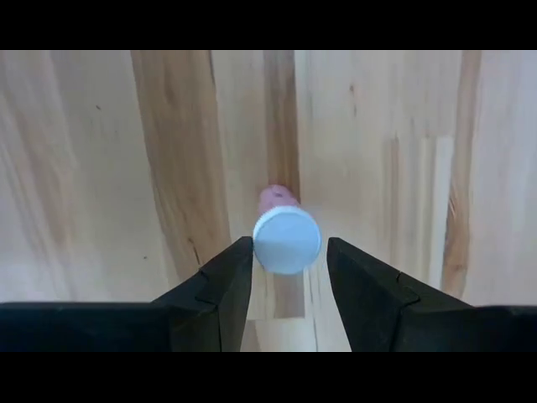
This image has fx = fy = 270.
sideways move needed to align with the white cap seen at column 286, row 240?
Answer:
left by 0.4 cm
